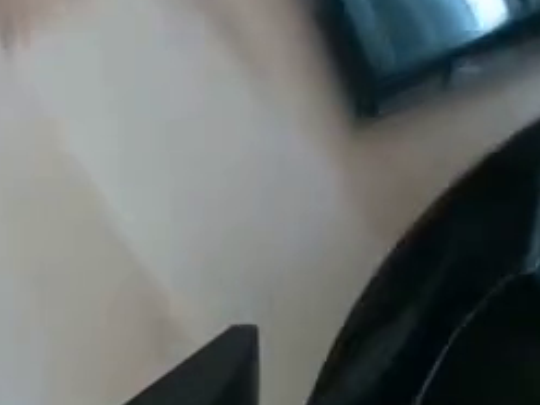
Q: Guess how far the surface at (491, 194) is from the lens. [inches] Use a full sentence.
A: From the viewpoint of this photo, the surface at (491, 194) is 4.4 in away.
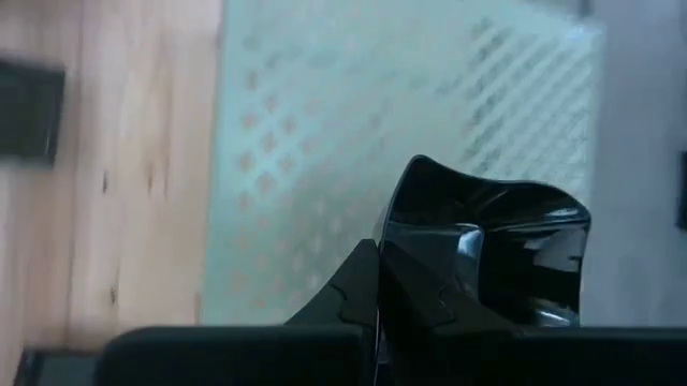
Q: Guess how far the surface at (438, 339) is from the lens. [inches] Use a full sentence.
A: From the viewpoint of this photo, the surface at (438, 339) is 2.2 in away.
